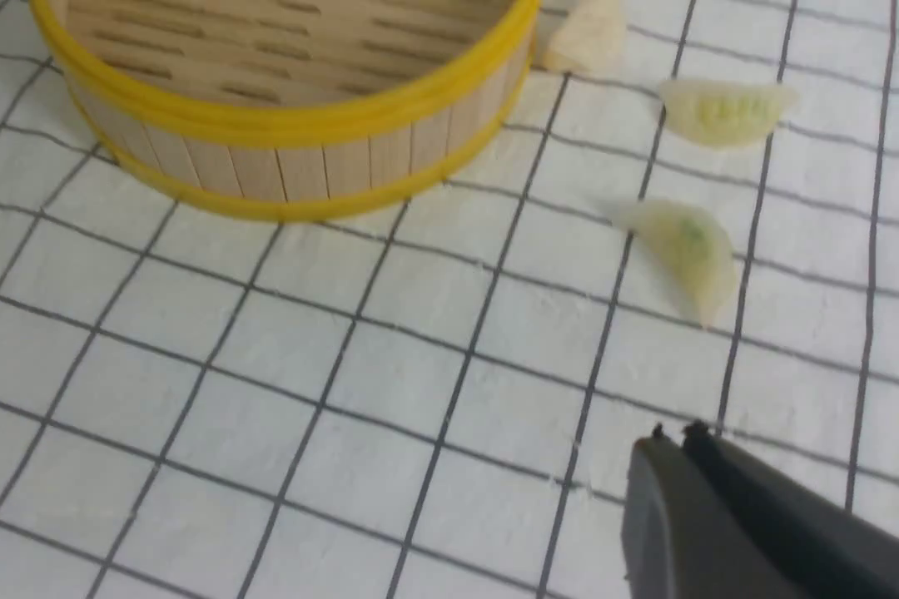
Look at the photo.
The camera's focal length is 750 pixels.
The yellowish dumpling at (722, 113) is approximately 3 cm in width.
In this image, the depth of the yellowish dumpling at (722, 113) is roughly 33 cm.
